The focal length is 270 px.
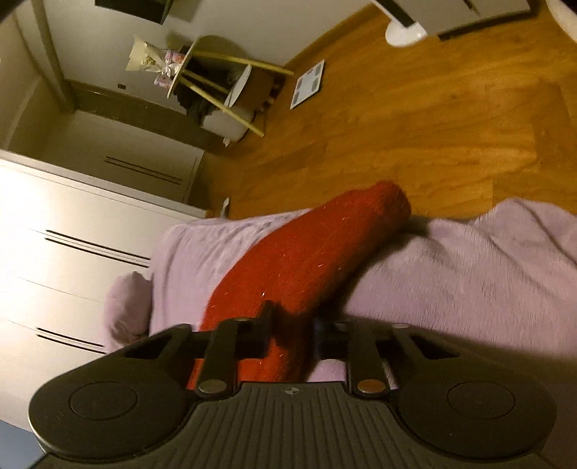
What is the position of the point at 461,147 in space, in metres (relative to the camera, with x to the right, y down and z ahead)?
(0.453, -0.261, 0.587)

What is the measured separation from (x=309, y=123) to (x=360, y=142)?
0.433 m

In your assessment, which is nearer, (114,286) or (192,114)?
(114,286)

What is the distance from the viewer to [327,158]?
3.516ft

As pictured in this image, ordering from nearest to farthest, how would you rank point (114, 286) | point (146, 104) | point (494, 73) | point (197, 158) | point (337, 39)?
1. point (494, 73)
2. point (114, 286)
3. point (337, 39)
4. point (146, 104)
5. point (197, 158)

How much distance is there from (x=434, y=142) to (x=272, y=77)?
54.74 inches

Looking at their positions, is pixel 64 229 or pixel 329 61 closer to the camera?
pixel 329 61

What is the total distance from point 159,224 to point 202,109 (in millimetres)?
897

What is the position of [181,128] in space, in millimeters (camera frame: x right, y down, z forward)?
(-1330, -1385, 2809)

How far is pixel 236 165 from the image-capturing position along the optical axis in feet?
6.602

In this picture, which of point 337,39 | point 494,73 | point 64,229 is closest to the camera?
point 494,73

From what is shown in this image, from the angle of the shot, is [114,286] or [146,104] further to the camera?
[146,104]

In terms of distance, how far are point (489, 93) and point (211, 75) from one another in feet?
5.644

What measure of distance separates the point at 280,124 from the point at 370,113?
77.1 cm

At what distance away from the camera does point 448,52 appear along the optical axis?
2.051 ft

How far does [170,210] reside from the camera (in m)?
1.874

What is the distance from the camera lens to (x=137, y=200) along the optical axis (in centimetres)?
173.2

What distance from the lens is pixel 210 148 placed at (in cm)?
311.2

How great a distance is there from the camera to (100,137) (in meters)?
2.653

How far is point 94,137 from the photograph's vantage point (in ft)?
8.547

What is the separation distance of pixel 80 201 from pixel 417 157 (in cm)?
207.1

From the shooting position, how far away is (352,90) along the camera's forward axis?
1019mm

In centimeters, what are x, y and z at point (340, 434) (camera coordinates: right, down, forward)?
(0.9, 3.7, 4.2)
